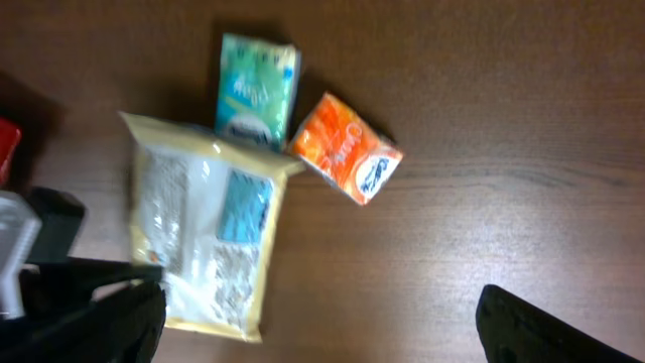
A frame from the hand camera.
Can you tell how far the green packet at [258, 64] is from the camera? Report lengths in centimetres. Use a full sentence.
The z-distance from the camera to the green packet at [258, 64] is 22.8 cm.
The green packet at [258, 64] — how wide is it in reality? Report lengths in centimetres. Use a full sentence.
The true width of the green packet at [258, 64] is 5.5 cm.
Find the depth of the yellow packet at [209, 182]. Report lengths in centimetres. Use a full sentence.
The depth of the yellow packet at [209, 182] is 25.0 cm.
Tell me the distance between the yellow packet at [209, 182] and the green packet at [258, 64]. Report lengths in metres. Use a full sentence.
The segment joining the yellow packet at [209, 182] and the green packet at [258, 64] has a length of 0.095 m.
